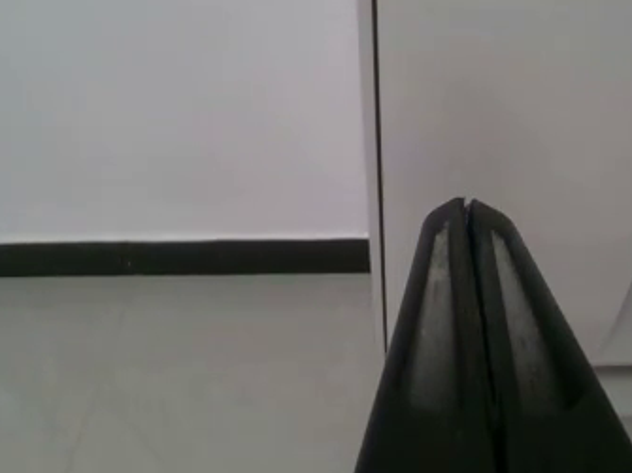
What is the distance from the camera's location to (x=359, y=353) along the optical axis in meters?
1.008

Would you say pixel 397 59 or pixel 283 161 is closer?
pixel 397 59

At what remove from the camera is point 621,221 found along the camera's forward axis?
1.916 feet

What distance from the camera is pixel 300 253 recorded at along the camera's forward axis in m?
1.093

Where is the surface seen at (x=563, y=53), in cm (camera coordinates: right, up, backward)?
(19.1, 14.3, -45.8)

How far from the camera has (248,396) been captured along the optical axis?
0.979 metres

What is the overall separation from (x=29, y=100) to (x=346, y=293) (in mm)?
554

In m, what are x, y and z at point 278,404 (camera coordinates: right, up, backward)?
(-0.056, -0.257, -0.966)

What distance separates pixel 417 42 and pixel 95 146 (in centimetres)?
65.9

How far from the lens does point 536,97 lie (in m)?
0.487

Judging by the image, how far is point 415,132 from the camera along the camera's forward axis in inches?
20.44

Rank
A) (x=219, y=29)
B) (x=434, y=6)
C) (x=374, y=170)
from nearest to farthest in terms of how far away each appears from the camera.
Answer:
(x=434, y=6) < (x=374, y=170) < (x=219, y=29)

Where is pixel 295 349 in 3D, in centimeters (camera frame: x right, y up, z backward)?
(-3.2, -18.4, -102.6)

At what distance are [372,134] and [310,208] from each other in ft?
1.750

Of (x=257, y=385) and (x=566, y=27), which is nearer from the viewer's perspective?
(x=566, y=27)

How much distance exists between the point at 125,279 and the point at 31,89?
14.65 inches

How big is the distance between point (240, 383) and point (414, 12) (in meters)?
0.703

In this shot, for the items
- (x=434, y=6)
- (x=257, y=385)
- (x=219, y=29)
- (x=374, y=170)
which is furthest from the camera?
(x=257, y=385)

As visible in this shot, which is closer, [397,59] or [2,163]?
[397,59]

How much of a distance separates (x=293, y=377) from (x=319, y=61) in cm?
48.4

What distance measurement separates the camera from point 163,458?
0.931 meters

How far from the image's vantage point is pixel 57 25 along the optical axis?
0.847 metres

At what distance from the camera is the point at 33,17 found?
0.845m
